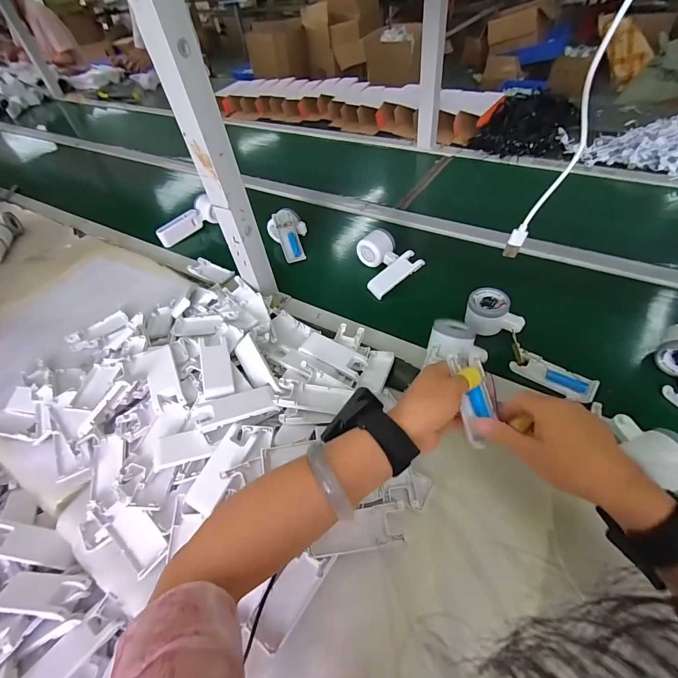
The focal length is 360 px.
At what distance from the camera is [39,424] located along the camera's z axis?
0.514 m

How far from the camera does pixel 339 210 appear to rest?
2.788 feet

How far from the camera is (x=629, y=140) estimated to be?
2.695 feet

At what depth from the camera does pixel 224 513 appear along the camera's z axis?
1.002ft

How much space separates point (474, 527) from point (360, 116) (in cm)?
114.9

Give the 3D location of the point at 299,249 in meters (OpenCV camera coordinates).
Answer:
(-0.081, -0.183, 0.745)

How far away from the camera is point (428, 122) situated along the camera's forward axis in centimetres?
94.6

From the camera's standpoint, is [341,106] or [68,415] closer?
[68,415]

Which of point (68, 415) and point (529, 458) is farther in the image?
point (68, 415)

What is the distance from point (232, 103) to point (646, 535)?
1621 millimetres

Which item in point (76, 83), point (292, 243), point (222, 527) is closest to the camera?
point (222, 527)

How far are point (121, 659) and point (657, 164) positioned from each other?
1.144m

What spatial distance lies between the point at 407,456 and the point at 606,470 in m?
0.155

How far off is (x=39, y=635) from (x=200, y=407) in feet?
0.898

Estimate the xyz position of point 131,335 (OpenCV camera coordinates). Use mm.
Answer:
(-311, -6, 546)

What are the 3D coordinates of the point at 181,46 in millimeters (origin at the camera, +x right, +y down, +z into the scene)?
(-171, -318, 395)

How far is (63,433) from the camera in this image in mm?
472

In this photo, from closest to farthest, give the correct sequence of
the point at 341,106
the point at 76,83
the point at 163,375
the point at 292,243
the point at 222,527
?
the point at 222,527
the point at 163,375
the point at 292,243
the point at 341,106
the point at 76,83

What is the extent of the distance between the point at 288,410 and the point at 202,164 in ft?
1.133

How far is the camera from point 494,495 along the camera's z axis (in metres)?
0.419

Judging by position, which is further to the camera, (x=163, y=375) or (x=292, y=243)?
(x=292, y=243)

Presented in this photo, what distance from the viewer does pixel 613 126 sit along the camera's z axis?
1.003 metres

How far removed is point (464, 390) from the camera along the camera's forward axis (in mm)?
366
